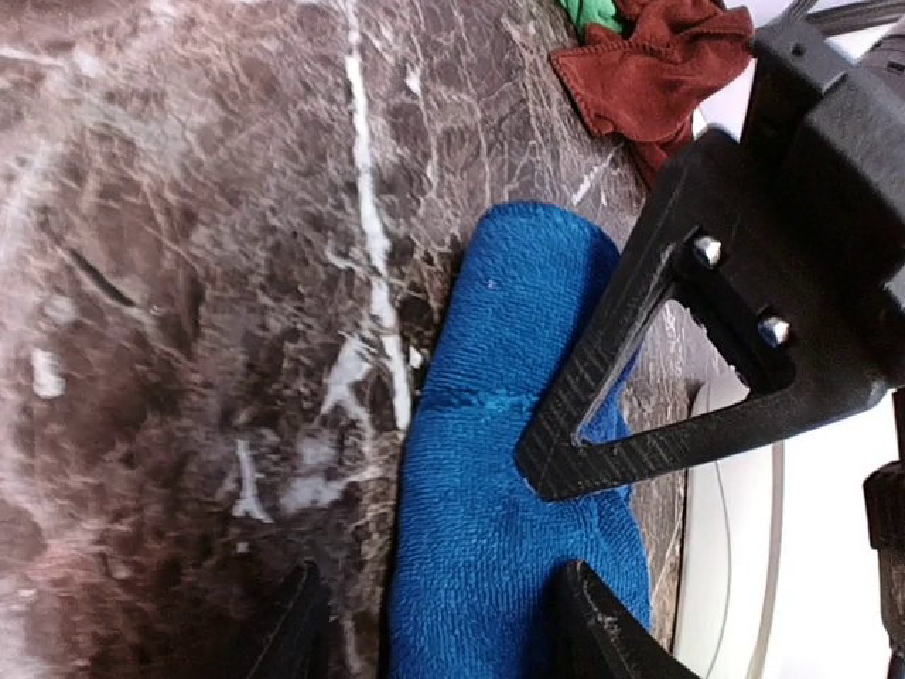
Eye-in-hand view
Please report the left/right offset of the blue towel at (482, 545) from the gripper. (Unit: mm)
Best guess: 9 millimetres to the right.
Using the camera on my hand, how far up or down is the blue towel from where I point? (Unit: mm)
I'd say 8 millimetres up.
What depth does the camera see the blue towel at? (Unit: mm)
It's 94 millimetres away.
